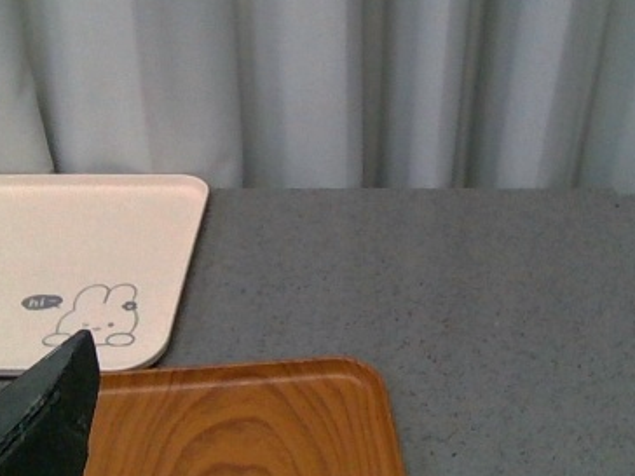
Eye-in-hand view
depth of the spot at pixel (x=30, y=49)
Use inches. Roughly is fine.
Roughly 25 in.

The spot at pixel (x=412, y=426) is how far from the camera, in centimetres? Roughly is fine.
About 45 cm from the camera.

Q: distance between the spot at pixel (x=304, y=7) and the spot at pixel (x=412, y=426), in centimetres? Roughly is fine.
roughly 37 cm

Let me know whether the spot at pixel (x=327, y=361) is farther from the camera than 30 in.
no

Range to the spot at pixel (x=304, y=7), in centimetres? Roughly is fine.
That's 61 cm.

